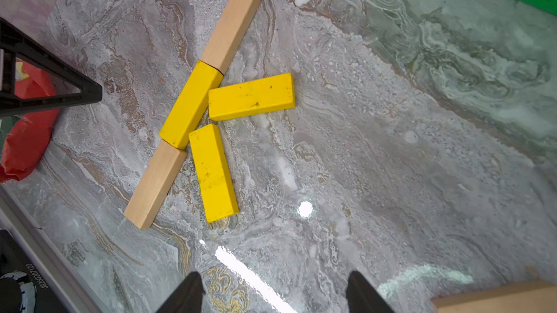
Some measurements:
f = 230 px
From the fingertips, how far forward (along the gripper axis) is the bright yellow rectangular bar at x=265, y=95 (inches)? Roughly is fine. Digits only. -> 6
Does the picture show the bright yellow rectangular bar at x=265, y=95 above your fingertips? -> Yes.
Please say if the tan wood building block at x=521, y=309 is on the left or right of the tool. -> right
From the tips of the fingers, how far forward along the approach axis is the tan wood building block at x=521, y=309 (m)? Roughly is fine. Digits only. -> 0.03
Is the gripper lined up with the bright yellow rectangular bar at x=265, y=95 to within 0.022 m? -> No.
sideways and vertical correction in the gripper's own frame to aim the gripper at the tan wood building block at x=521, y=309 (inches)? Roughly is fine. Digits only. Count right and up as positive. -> (7, -3)
